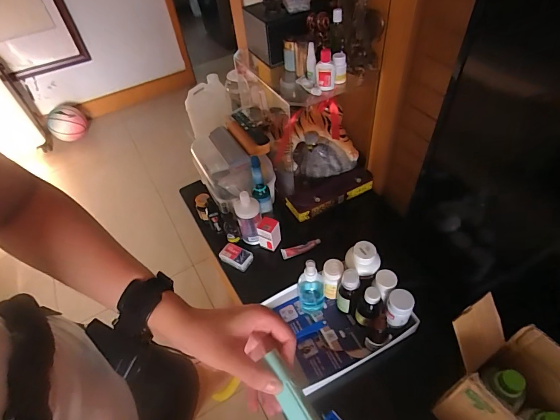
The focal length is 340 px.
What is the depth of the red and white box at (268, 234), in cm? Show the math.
Edges: (267, 216), (272, 251)
Physical span ≈ 9.0 cm
Span in the image = √((272 - 267)² + (251 - 216)²) = 35 px
Distance = focal length × physical span / span in the image = 340 × 9.0 / 35 = 87.4 cm
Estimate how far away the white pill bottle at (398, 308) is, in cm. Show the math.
Edges: (400, 288), (400, 327)
Physical span ≈ 7.9 cm
Span in the image = 327 - 288 = 39 px
Distance = focal length × physical span / span in the image = 340 × 7.9 / 39 = 68.9 cm
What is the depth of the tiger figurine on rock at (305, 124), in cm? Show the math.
Edges: (272, 152), (358, 152)
Physical span ≈ 23.5 cm
Span in the image = 358 - 272 = 86 px
Distance = focal length × physical span / span in the image = 340 × 23.5 / 86 = 92.9 cm
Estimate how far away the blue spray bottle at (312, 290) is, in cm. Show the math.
Edges: (308, 260), (313, 314)
Physical span ≈ 11.5 cm
Span in the image = √((313 - 308)² + (314 - 260)²) = 54 px
Distance = focal length × physical span / span in the image = 340 × 11.5 / 54 = 72.4 cm
